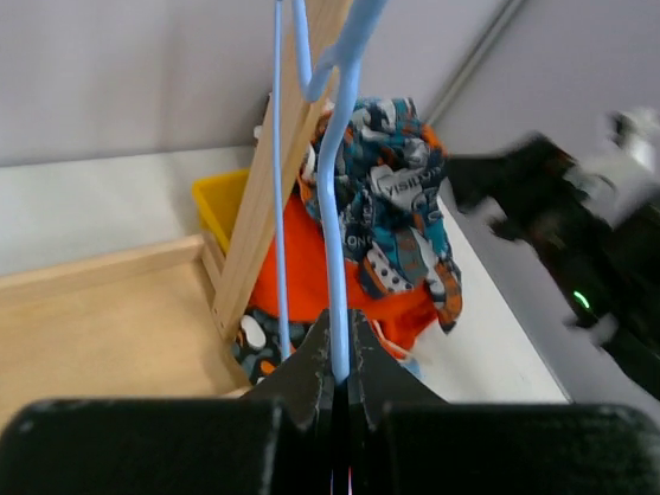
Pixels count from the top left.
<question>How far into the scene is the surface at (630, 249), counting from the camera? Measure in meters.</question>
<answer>It's 0.334 m away.</answer>
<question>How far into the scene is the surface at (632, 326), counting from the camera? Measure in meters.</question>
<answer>It's 0.341 m away.</answer>
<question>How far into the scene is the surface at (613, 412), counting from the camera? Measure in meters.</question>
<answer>It's 0.032 m away.</answer>
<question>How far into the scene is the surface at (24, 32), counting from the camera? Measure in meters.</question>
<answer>It's 0.524 m away.</answer>
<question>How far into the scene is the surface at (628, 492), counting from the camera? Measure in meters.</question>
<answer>It's 0.029 m away.</answer>
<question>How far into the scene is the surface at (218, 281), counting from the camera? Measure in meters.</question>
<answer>It's 0.638 m away.</answer>
